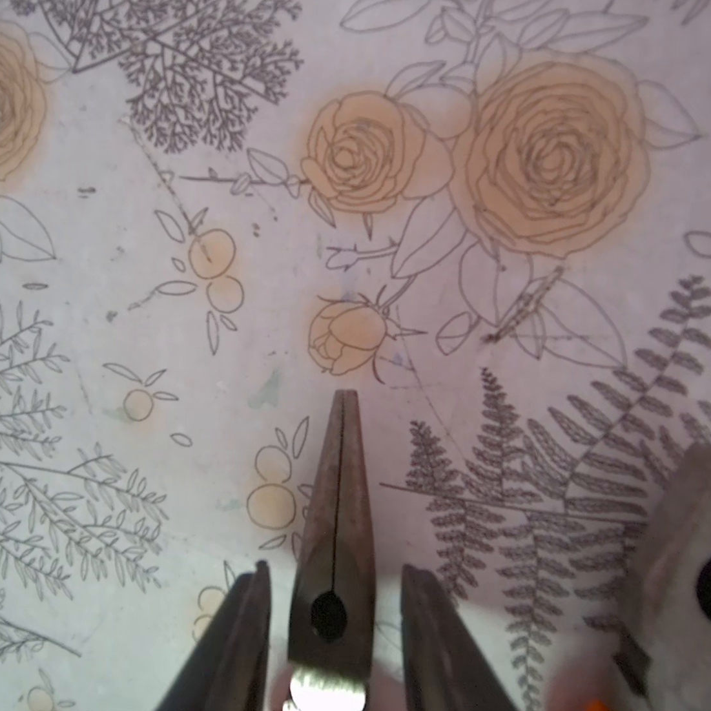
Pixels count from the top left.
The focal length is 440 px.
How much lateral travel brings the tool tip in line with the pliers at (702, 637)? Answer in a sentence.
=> It's 2.6 in to the right.
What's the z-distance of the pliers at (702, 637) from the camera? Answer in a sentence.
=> I'd say 3.0 in.
